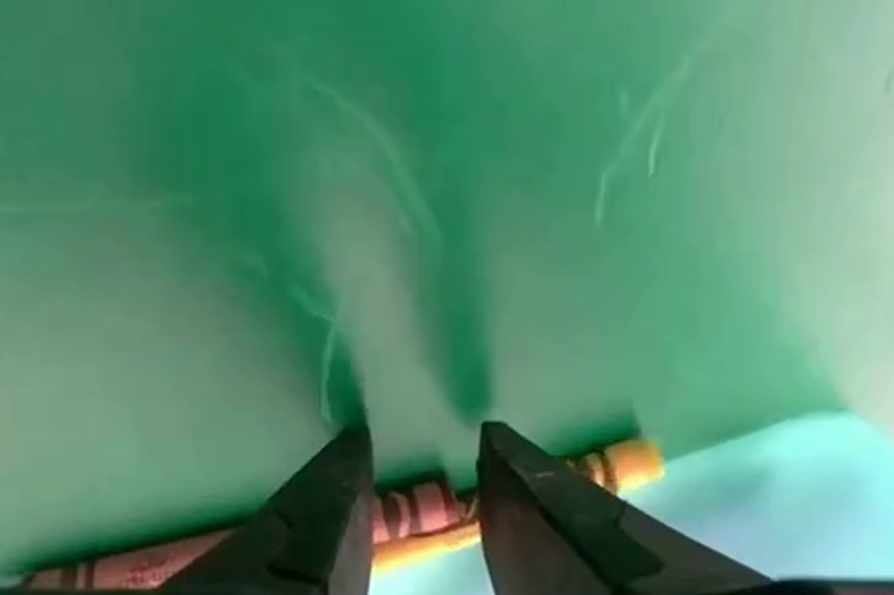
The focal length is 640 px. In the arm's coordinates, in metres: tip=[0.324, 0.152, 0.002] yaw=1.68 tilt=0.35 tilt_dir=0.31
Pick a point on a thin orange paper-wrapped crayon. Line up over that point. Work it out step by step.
Thin orange paper-wrapped crayon: at (421, 521)
Going straight down, the gripper lands at: (435, 436)
Gap right in the picture ≈ -0.003 m
Gap up in the picture ≈ -0.014 m
Picture right, in the arm's axes = (cos(yaw), sin(yaw)) = (cos(1.68), sin(1.68)) = (-0.109, 0.994)
Picture up, in the arm's axes = (-sin(yaw), cos(yaw)) = (-0.994, -0.109)
Move = gap right × picture right + gap up × picture up = -0.003 × (-0.109, 0.994) + (-0.014) × (-0.994, -0.109) = (0.014, -0.001) m
New position = tip + move = (0.324, 0.152) + (0.014, -0.001) = (0.338, 0.151) m
Distance to move = √(0.014² + (-0.001)²) = 0.014 m
Lined up before the move (within 0.02 m)? 0.014 < 0.02, so yes
